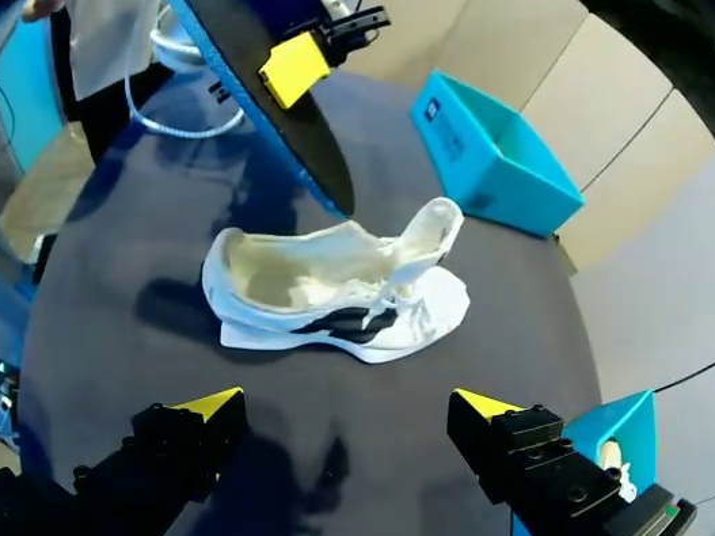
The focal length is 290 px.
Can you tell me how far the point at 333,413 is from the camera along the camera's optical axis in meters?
0.259

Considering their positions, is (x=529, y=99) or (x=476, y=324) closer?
(x=476, y=324)

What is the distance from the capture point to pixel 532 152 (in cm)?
60.1

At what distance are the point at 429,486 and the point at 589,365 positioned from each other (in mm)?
448

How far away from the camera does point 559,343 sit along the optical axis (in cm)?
41.9

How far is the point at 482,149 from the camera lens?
410 millimetres

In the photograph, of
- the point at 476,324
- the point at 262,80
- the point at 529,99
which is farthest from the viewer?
the point at 529,99

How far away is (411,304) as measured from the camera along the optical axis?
0.851ft

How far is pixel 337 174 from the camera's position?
13.8 centimetres

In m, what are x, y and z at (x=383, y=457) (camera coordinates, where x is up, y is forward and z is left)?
(-0.196, 0.248, -0.028)

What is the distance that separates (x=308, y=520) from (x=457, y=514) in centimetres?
17.8

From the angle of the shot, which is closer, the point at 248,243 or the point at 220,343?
the point at 248,243

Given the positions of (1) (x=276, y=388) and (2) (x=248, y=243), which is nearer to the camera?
(2) (x=248, y=243)

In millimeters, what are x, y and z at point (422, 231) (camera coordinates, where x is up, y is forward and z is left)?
(31, 237, -55)

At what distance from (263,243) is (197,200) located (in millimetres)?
189

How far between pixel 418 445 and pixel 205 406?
0.268m

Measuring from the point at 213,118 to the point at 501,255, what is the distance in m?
0.595

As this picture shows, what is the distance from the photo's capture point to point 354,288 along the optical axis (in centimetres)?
21.4

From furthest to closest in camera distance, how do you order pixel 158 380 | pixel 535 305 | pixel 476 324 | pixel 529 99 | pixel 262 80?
pixel 529 99 → pixel 535 305 → pixel 476 324 → pixel 158 380 → pixel 262 80

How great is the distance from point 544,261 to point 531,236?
63 mm

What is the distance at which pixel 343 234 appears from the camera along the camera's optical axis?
0.786ft

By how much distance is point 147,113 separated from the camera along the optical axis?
40.9 cm

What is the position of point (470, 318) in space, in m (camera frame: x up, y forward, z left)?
(-0.069, 0.377, -0.159)
